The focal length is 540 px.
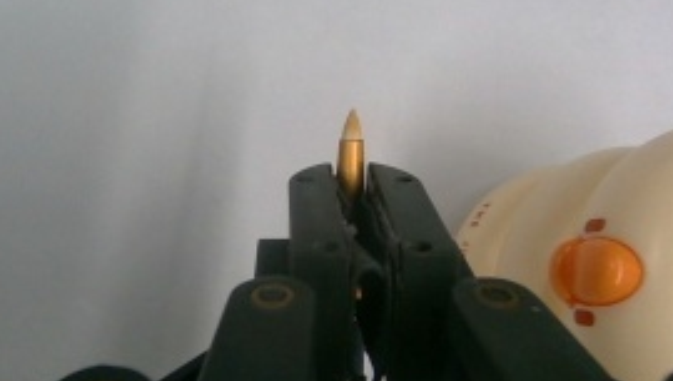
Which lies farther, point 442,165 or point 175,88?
point 442,165

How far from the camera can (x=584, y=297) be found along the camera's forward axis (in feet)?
0.439

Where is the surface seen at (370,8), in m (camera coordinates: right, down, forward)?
(0.013, -0.075, 0.224)

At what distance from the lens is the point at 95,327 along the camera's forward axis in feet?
0.585

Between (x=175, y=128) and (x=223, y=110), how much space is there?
0.019m

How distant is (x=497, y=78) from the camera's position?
0.774 ft

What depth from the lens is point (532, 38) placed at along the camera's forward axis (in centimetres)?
24.4

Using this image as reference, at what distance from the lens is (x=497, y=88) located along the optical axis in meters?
0.235

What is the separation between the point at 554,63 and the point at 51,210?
21.4 centimetres

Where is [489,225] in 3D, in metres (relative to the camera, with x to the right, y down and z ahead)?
(0.053, 0.012, 0.194)

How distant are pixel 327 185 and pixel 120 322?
115 millimetres

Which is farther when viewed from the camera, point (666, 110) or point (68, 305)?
point (666, 110)

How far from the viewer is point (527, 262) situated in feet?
0.536

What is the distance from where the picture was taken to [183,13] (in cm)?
20.2

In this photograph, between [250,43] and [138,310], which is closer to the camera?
[138,310]

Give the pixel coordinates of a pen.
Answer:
(350, 155)

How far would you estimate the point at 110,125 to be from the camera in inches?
7.43

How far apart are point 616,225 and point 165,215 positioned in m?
0.140
